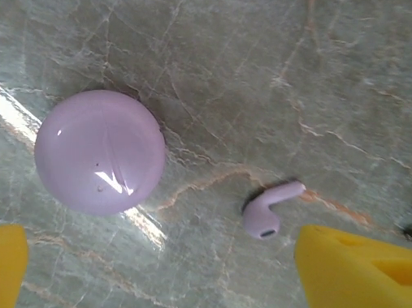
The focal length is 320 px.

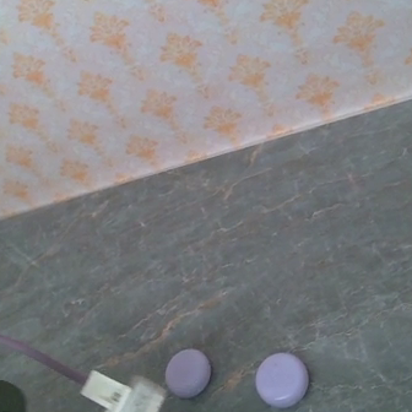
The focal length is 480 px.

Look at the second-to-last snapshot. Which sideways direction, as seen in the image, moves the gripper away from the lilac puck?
right

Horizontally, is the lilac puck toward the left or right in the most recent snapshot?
right

